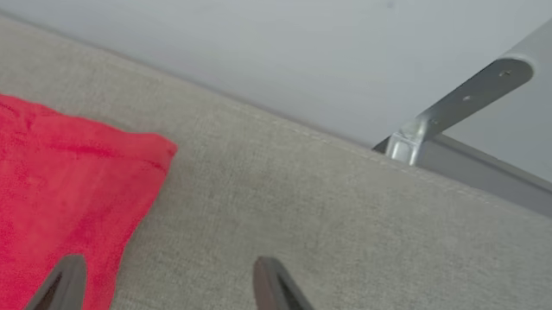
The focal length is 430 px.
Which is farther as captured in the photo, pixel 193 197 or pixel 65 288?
pixel 193 197

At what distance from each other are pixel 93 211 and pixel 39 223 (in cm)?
2.9

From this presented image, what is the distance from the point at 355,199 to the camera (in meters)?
0.270

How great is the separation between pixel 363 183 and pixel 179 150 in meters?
0.113

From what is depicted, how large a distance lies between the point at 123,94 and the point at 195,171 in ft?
0.210

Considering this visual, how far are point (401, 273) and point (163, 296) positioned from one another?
137mm

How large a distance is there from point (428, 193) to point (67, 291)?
0.814 feet

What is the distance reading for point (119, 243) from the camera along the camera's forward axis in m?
0.206

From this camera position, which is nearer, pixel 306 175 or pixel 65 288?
pixel 65 288

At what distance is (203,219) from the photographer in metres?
0.229

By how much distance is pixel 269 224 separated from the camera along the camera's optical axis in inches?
9.57

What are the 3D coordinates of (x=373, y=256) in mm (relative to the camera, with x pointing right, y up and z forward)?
(54, -58, 260)

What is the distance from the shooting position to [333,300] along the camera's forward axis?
0.239m

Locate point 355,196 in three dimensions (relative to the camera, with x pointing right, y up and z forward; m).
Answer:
(0.045, -0.025, 0.271)

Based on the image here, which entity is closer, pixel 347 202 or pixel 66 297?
pixel 66 297

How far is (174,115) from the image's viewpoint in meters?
0.250

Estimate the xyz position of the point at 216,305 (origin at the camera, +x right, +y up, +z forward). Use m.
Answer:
(-0.029, -0.077, 0.213)

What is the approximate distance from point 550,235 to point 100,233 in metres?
0.285

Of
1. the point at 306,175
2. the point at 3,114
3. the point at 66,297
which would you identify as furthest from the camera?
the point at 306,175

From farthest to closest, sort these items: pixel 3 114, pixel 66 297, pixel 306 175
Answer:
pixel 306 175, pixel 3 114, pixel 66 297

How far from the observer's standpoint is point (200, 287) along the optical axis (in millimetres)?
213

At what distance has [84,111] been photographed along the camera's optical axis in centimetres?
22.9

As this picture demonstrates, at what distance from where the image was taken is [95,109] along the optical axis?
234 mm
